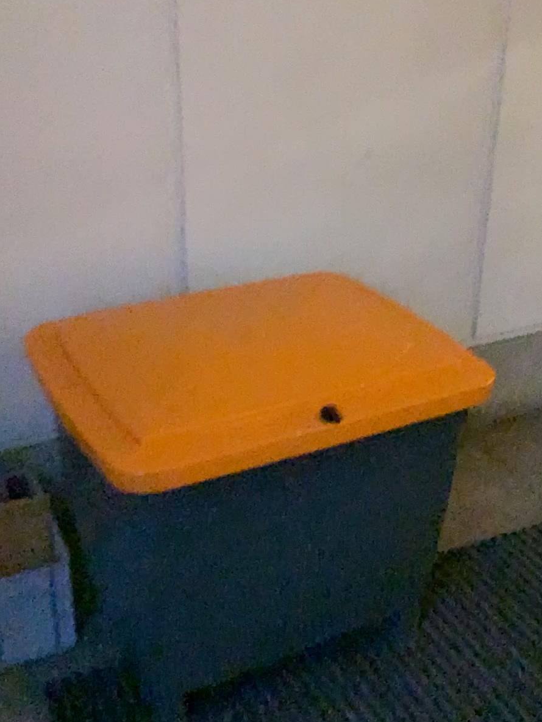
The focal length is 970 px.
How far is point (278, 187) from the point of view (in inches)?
93.7

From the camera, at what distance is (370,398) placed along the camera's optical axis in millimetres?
1766

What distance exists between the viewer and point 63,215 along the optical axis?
7.11ft

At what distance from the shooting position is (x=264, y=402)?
1.72m

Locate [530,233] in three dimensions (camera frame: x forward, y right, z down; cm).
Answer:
(281, 76, -37)

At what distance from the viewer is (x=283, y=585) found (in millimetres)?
1868

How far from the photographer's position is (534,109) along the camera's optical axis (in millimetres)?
2629

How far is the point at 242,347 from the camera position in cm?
187

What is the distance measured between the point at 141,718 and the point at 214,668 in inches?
7.7

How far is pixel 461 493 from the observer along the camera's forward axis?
269 centimetres

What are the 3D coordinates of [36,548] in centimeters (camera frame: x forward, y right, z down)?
(214, -51, 41)

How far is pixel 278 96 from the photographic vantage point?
2.28 m

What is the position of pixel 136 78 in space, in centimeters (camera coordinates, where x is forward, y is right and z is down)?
(210, -29, -62)

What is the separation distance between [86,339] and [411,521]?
2.43 feet

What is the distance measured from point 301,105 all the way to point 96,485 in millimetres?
1079

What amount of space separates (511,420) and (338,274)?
2.94 feet
